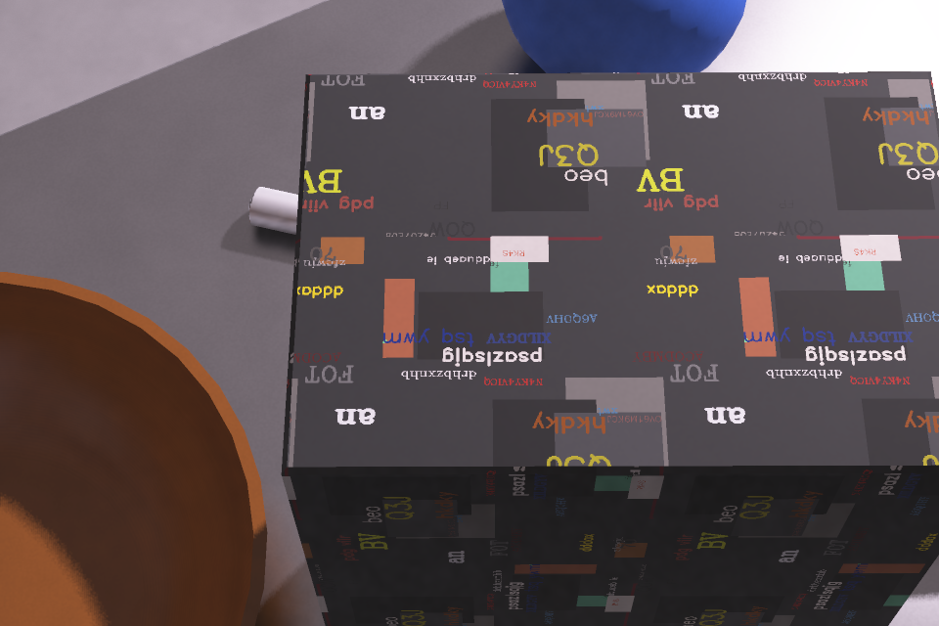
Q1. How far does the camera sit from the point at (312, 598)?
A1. 385mm.

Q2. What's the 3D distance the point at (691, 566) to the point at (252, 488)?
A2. 136mm.

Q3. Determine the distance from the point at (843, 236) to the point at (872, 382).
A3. 23mm.

